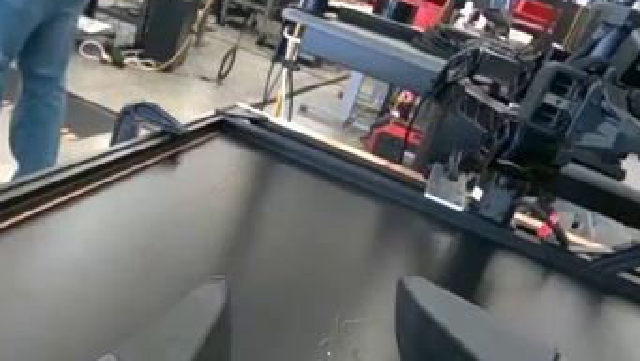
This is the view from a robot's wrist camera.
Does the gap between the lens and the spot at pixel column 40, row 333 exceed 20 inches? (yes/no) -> no
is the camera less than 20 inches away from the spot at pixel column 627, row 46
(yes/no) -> no
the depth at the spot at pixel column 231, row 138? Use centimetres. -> 80.0 centimetres
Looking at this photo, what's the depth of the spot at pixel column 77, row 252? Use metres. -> 0.427 metres
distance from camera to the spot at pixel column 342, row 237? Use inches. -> 24.1 inches
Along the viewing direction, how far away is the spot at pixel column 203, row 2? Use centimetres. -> 474.3 centimetres
